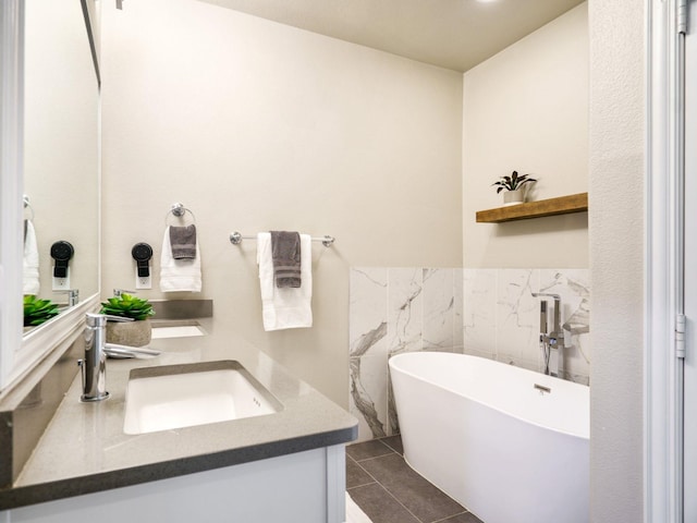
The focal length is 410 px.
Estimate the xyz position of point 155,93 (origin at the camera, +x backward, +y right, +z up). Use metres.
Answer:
(-2.16, -1.03, 0.90)

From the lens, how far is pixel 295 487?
733mm

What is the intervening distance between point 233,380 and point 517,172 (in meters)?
2.27

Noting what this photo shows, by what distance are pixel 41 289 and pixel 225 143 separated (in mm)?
1685

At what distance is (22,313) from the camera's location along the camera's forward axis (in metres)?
0.69

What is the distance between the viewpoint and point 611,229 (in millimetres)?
1197

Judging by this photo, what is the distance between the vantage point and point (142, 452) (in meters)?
0.65

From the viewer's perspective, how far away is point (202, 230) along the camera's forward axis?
7.41 ft

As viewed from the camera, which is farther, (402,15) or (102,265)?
(402,15)

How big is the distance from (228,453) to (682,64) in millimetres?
1416

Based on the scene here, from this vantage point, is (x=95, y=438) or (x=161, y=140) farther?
(x=161, y=140)

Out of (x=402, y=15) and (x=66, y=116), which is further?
(x=402, y=15)

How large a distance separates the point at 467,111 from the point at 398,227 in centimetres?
110

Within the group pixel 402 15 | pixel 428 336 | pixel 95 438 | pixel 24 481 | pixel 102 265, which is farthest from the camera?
pixel 428 336

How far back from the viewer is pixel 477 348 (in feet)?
9.75

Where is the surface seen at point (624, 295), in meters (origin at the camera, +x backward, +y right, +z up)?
(-1.16, 0.79, -0.10)

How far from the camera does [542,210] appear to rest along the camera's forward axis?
2.35 meters

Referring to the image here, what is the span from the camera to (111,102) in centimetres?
207

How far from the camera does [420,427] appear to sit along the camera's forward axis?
2217 millimetres

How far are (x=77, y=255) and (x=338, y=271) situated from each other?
62.1 inches

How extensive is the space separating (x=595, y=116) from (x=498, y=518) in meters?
1.67

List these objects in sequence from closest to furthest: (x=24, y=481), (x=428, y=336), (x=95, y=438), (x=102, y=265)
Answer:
(x=24, y=481) → (x=95, y=438) → (x=102, y=265) → (x=428, y=336)

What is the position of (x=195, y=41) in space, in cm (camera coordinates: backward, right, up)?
(-226, -85, 122)
